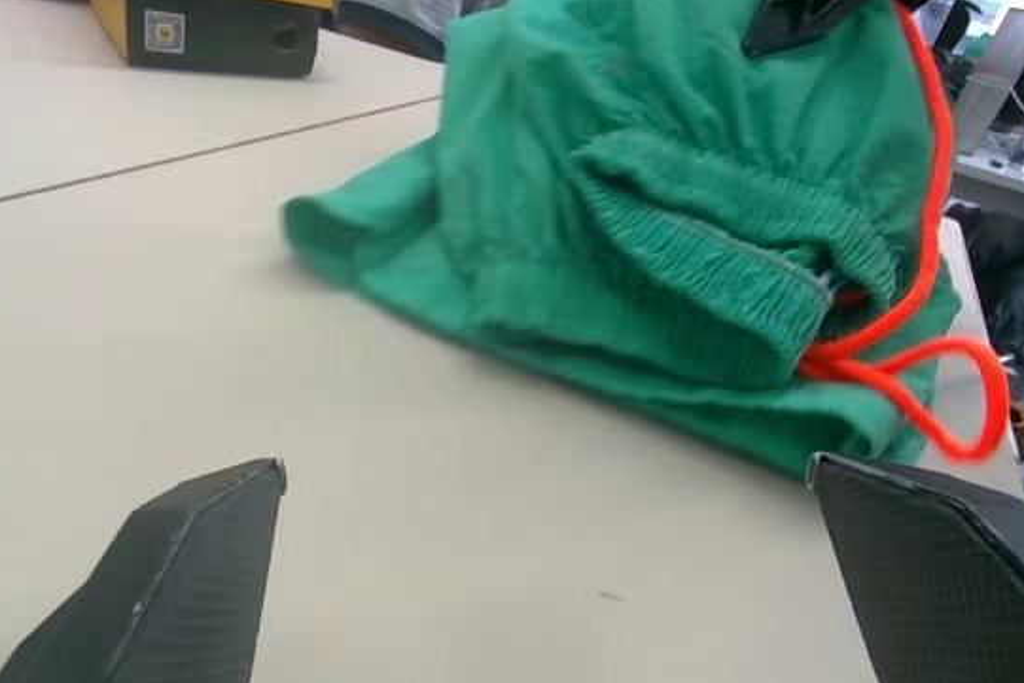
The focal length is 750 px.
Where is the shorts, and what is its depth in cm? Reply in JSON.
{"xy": [655, 252], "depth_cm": 23.4}
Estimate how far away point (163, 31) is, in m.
0.45
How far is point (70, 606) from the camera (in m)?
0.06
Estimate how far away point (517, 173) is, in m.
0.26
